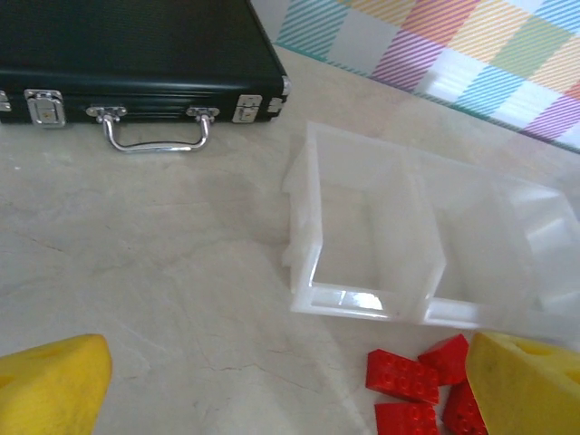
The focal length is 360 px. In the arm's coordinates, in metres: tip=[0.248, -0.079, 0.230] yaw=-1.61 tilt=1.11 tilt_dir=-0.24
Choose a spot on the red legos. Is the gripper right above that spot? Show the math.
Red legos: at (403, 375)
Going straight down, the gripper lands at: (179, 426)
Gap right in the image ~ 0.183 m
Gap up in the image ~ 0.042 m
Image right, in the arm's axes = (cos(yaw), sin(yaw)) = (cos(-1.61), sin(-1.61)) = (-0.039, -0.999)
Image up, in the arm's axes = (-sin(yaw), cos(yaw)) = (0.999, -0.039)
Move = gap right * image right + gap up * image up = 0.183 * (-0.039, -0.999) + 0.042 * (0.999, -0.039) = (0.035, -0.184) m
New position = tip + move = (0.248, -0.079) + (0.035, -0.184) = (0.283, -0.263) m
Distance to move = sqrt(0.035**2 + (-0.184)**2) = 0.187 m
Lined up (within 0.02 m)? 0.187 >= 0.02, so no
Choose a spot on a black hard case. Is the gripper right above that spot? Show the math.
Black hard case: at (137, 54)
Going straight down, the gripper lands at: (179, 426)
Gap right in the image ~ -0.100 m
Gap up in the image ~ 0.305 m
Image right, in the arm's axes = (cos(yaw), sin(yaw)) = (cos(-1.61), sin(-1.61)) = (-0.039, -0.999)
Image up, in the arm's axes = (-sin(yaw), cos(yaw)) = (0.999, -0.039)
Move = gap right * image right + gap up * image up = -0.100 * (-0.039, -0.999) + 0.305 * (0.999, -0.039) = (0.309, 0.088) m
New position = tip + move = (0.248, -0.079) + (0.309, 0.088) = (0.557, 0.009) m
Distance to move = sqrt(0.309**2 + 0.088**2) = 0.321 m
Lined up (within 0.02 m)? 0.321 >= 0.02, so no
